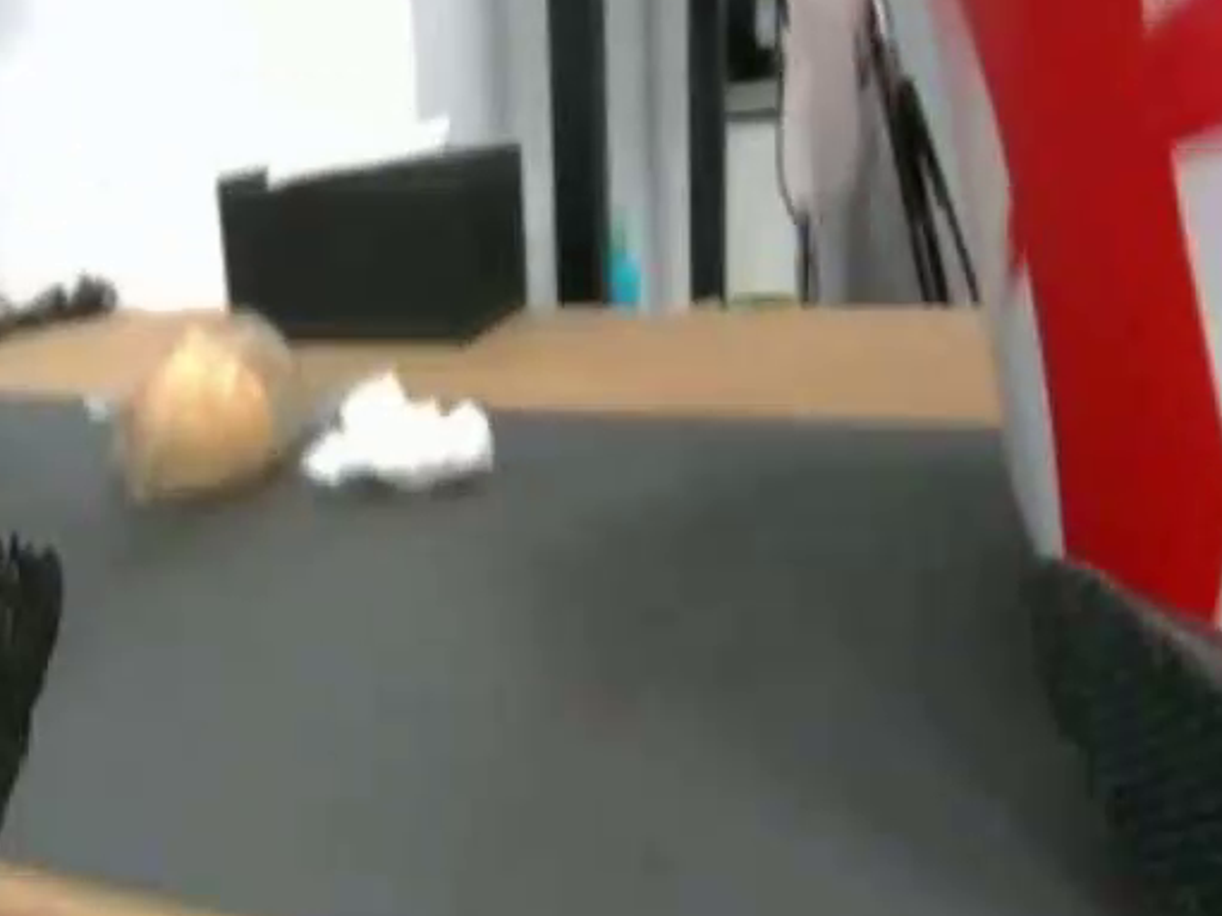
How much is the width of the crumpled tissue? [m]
Best guess: 0.054 m.
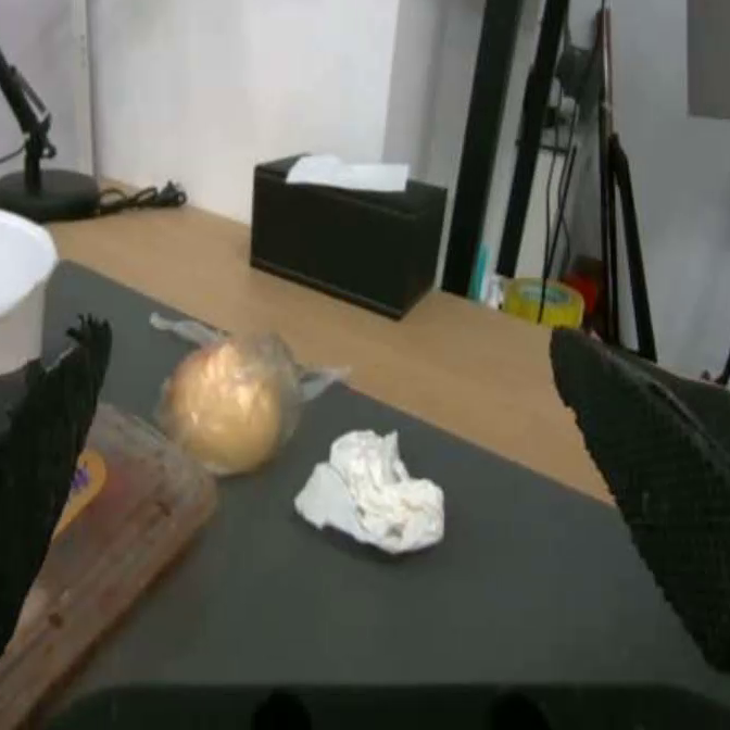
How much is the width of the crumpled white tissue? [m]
Best guess: 0.081 m.
